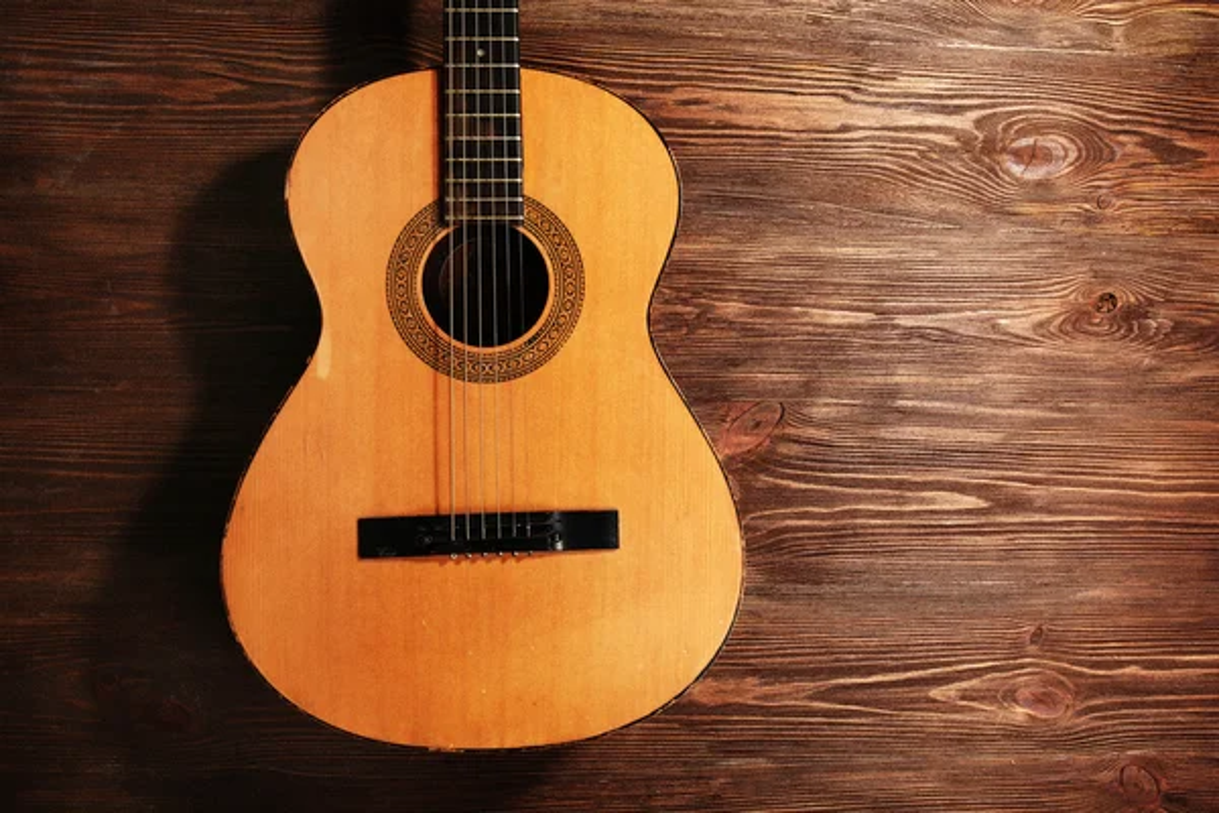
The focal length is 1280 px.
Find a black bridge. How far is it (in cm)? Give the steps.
Pixel: (486, 535)
Edges: (360, 539), (616, 529)
Size in the image = √((616 - 360)² + (539 - 529)²) = 256 px
Real size ≈ 18.3 cm
Distance = focal length · real size / size in the image = 1280 · 18.3 / 256 = 91.5 cm
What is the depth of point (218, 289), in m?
1.039
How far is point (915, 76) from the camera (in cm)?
108.9
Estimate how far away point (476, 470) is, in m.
0.921
